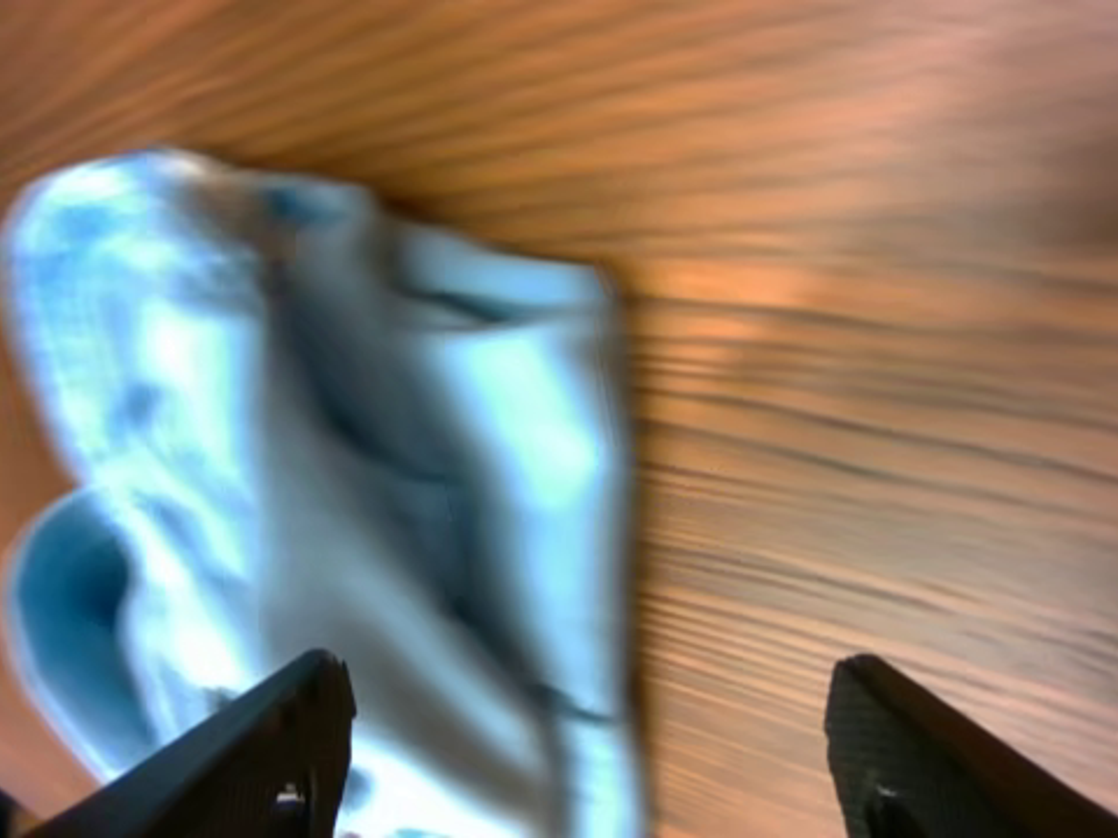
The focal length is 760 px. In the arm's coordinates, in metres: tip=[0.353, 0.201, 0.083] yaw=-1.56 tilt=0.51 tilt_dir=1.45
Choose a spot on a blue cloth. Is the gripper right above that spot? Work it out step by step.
Blue cloth: pixel (327, 385)
Going straight down, the gripper lands at: (784, 445)
Error right in the image: about -0.098 m
Error up in the image: about 0.009 m
Image right, in the arm's axes = (cos(yaw), sin(yaw)) = (cos(-1.56), sin(-1.56)) = (0.011, -1.000)
Image up, in the arm's axes = (-sin(yaw), cos(yaw)) = (1.000, 0.011)
Move = error right * image right + error up * image up = -0.098 * (0.011, -1.000) + 0.009 * (1.000, 0.011) = (0.008, 0.098) m
Target = tip + move = (0.353, 0.201) + (0.008, 0.098) = (0.361, 0.299) m
Length of the move = sqrt(0.008^2 + 0.098^2) = 0.098 m
Lined up (within 0.02 m)? 0.098 >= 0.02, so no
